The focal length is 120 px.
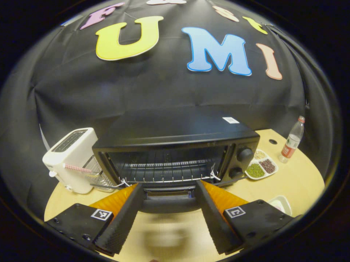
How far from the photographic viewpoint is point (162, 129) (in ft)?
0.81

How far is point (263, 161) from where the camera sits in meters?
0.34

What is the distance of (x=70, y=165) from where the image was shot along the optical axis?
206mm

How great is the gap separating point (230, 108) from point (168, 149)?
0.49m

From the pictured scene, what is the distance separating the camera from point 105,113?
485mm

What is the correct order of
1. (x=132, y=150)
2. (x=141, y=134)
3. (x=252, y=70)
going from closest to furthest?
(x=132, y=150)
(x=141, y=134)
(x=252, y=70)

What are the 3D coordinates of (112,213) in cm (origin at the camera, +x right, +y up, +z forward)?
(-4.9, -7.6, 6.1)

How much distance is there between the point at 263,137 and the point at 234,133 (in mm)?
491

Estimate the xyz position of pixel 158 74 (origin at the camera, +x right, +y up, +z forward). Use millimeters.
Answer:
(-66, 270, 438)

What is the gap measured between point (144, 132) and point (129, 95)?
1.050ft

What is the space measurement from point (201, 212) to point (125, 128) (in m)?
0.31

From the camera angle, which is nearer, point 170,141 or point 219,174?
point 170,141

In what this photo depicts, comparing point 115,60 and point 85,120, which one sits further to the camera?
point 85,120

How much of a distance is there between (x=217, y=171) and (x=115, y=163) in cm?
24.7

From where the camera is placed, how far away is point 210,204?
0.08m

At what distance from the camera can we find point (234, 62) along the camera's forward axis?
42.6 centimetres

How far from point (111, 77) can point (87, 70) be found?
0.15 metres

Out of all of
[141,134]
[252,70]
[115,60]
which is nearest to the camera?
[141,134]

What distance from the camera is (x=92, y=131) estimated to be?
13.66 inches

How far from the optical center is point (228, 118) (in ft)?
0.97

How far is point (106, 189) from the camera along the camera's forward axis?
27.2cm

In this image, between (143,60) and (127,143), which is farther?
(143,60)

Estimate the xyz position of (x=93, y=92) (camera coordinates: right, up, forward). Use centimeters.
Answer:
(-37.9, 21.2, 41.9)
